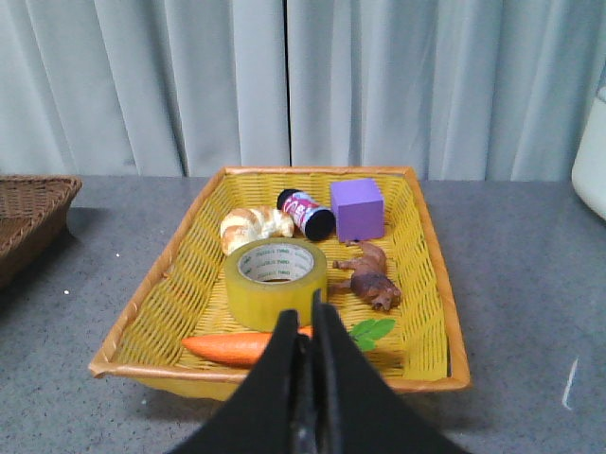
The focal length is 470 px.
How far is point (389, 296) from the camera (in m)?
0.487
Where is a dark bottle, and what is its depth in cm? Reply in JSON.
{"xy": [312, 218], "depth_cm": 59.5}
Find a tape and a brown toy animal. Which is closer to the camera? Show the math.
Tape: at (275, 274), depth ≈ 54.4 cm
Brown toy animal: at (369, 283), depth ≈ 49.3 cm
Compare the depths: 49.3 < 54.4
Closer: brown toy animal
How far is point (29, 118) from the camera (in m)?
0.830
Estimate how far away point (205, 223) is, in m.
0.593
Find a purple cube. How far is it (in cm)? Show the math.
Location: (358, 202)
Opposite edges: (333, 212), (383, 207)
Size in the image = √((383 − 333)² + (212 − 207)²) = 50 px
Physical size ≈ 6.3 cm
Distance = focal length × physical size / size in the image = 470 × 6.3 / 50 = 59.2 cm
